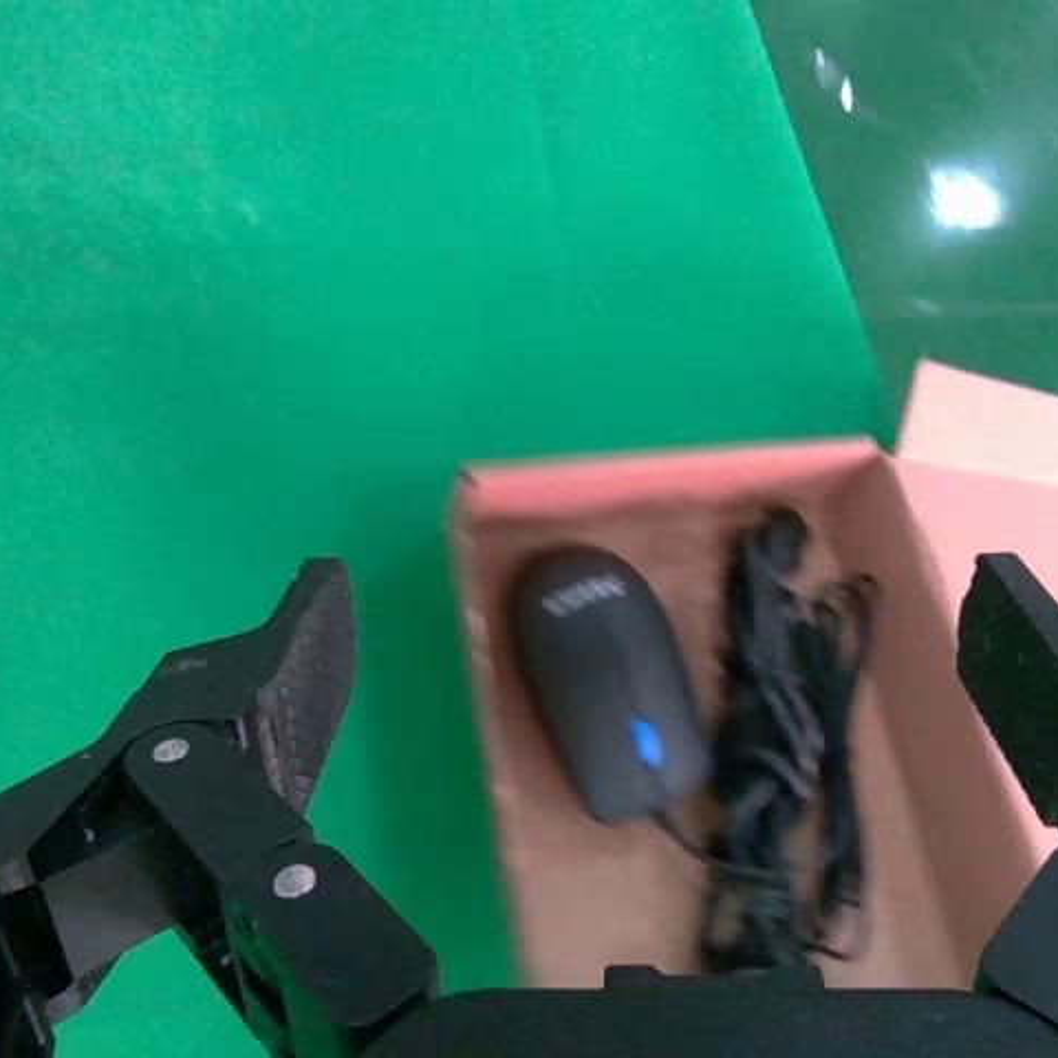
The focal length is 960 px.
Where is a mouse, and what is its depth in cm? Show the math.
Position in the image: (609, 686)
Opposite edges: (552, 551), (666, 816)
Apparent size = sqrt((666 - 552)^2 + (816 - 551)^2) = 288 px
Physical size ≈ 9.9 cm
Distance from the camera = focal length * physical size / apparent size = 960 * 9.9 / 288 = 33.0 cm
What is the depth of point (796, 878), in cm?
33.1
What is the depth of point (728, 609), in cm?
36.7
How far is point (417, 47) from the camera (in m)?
0.47
